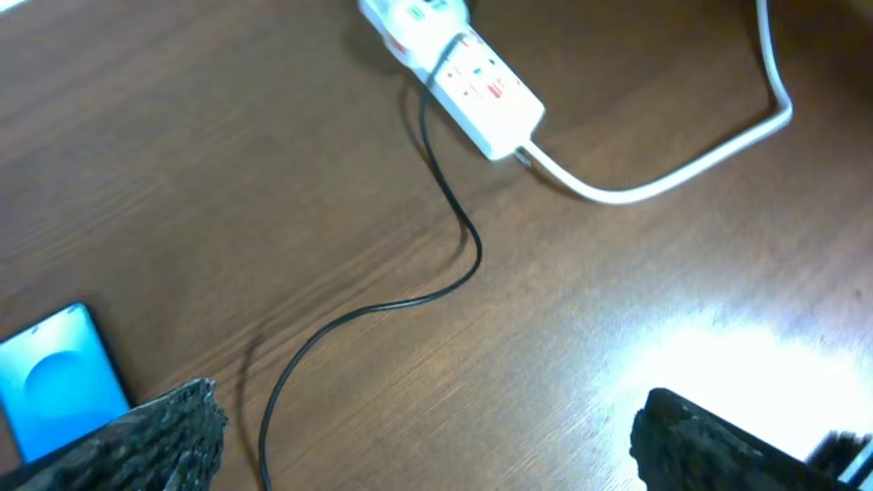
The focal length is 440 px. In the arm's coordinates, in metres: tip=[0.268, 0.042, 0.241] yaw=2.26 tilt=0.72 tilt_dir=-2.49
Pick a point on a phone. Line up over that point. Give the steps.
Phone: at (62, 393)
Where the gripper would land: (421, 386)
Offset right in the image ≈ -0.259 m
Offset up in the image ≈ -0.007 m
Image right, in the arm's axes = (cos(yaw), sin(yaw)) = (cos(2.26), sin(2.26)) = (-0.636, 0.772)
Image up, in the arm's axes = (-sin(yaw), cos(yaw)) = (-0.772, -0.636)
Move = offset right × image right + offset up × image up = -0.259 × (-0.636, 0.772) + (-0.007) × (-0.772, -0.636) = (0.170, -0.195) m
Target = tip + move = (0.268, 0.042) + (0.170, -0.195) = (0.438, -0.153) m
Distance to move = √(0.170² + (-0.195)²) = 0.259 m
Lined up already (within 0.02 m)? 0.259 ≥ 0.02, so no
